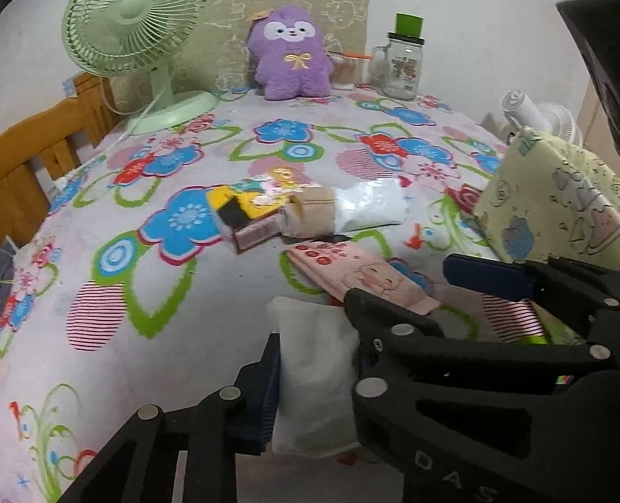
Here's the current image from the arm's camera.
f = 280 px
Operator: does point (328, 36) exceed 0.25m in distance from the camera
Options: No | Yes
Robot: Yes
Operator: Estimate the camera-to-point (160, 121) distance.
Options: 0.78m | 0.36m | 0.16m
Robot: 0.36m
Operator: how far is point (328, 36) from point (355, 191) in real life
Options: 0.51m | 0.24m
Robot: 0.51m
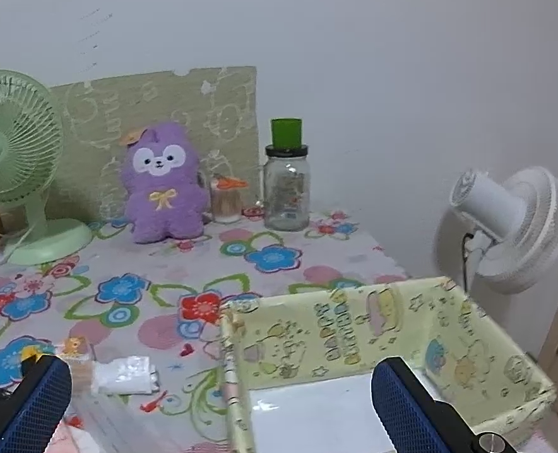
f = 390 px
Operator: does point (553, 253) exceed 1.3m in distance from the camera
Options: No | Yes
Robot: No
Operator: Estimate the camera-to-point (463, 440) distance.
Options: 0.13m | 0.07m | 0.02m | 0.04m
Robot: 0.07m
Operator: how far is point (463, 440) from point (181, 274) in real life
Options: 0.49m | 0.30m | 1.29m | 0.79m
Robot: 0.49m
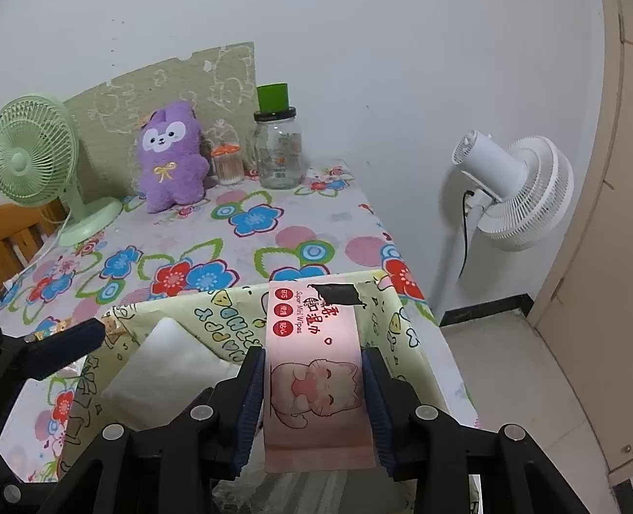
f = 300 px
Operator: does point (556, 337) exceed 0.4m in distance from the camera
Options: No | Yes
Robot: Yes
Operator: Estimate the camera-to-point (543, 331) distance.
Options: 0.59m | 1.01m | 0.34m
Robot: 1.01m
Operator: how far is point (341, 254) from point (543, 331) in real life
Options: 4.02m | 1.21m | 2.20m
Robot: 1.21m
